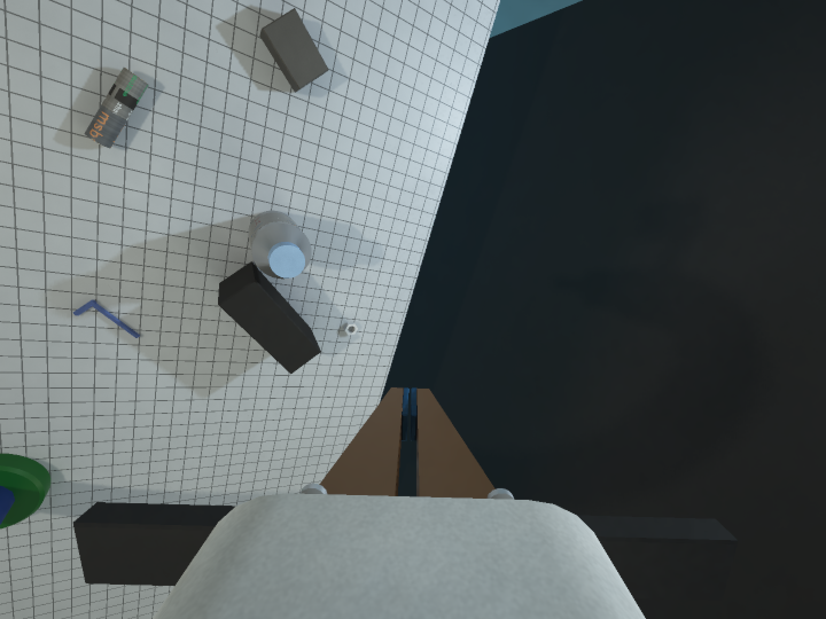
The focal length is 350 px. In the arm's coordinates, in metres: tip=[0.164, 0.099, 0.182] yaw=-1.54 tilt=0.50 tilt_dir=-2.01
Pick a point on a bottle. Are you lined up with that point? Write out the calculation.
Bottle: at (279, 244)
Where the gripper would land: (301, 246)
Gap right in the image: about -0.021 m
Gap up in the image: about 0.007 m
Image right, in the arm's axes = (cos(yaw), sin(yaw)) = (cos(-1.54), sin(-1.54)) = (0.031, -1.000)
Image up, in the arm's axes = (-sin(yaw), cos(yaw)) = (1.000, 0.031)
Move = gap right * image right + gap up * image up = -0.021 * (0.031, -1.000) + 0.007 * (1.000, 0.031) = (0.006, 0.021) m
Target = tip + move = (0.164, 0.099) + (0.006, 0.021) = (0.170, 0.120) m
Distance to move = sqrt(0.006^2 + 0.021^2) = 0.022 m
Lined up (within 0.02 m)? 0.022 >= 0.02, so no
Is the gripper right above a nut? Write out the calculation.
Nut: at (350, 324)
Where the gripper would land: (301, 246)
Gap right in the image: about 0.065 m
Gap up in the image: about -0.135 m
Image right, in the arm's axes = (cos(yaw), sin(yaw)) = (cos(-1.54), sin(-1.54)) = (0.031, -1.000)
Image up, in the arm's axes = (-sin(yaw), cos(yaw)) = (1.000, 0.031)
Move = gap right * image right + gap up * image up = 0.065 * (0.031, -1.000) + (-0.135) * (1.000, 0.031) = (-0.133, -0.069) m
Target = tip + move = (0.164, 0.099) + (-0.133, -0.069) = (0.031, 0.030) m
Distance to move = sqrt((-0.133)^2 + (-0.069)^2) = 0.150 m
Lined up (within 0.02 m)? 0.150 >= 0.02, so no
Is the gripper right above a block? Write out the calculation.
Block: at (267, 318)
Where the gripper would land: (301, 246)
Gap right in the image: about -0.038 m
Gap up in the image: about -0.079 m
Image right, in the arm's axes = (cos(yaw), sin(yaw)) = (cos(-1.54), sin(-1.54)) = (0.031, -1.000)
Image up, in the arm's axes = (-sin(yaw), cos(yaw)) = (1.000, 0.031)
Move = gap right * image right + gap up * image up = -0.038 * (0.031, -1.000) + (-0.079) * (1.000, 0.031) = (-0.080, 0.036) m
Target = tip + move = (0.164, 0.099) + (-0.080, 0.036) = (0.084, 0.135) m
Distance to move = sqrt((-0.080)^2 + 0.036^2) = 0.088 m
Lined up (within 0.02 m)? 0.088 >= 0.02, so no
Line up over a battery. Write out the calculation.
Battery: at (116, 108)
Where the gripper would land: (301, 246)
Gap right in the image: about -0.127 m
Gap up in the image: about 0.110 m
Image right, in the arm's axes = (cos(yaw), sin(yaw)) = (cos(-1.54), sin(-1.54)) = (0.031, -1.000)
Image up, in the arm's axes = (-sin(yaw), cos(yaw)) = (1.000, 0.031)
Move = gap right * image right + gap up * image up = -0.127 * (0.031, -1.000) + 0.110 * (1.000, 0.031) = (0.106, 0.130) m
Target = tip + move = (0.164, 0.099) + (0.106, 0.130) = (0.270, 0.229) m
Distance to move = sqrt(0.106^2 + 0.130^2) = 0.168 m
Already lined up (within 0.02 m)? 0.168 >= 0.02, so no
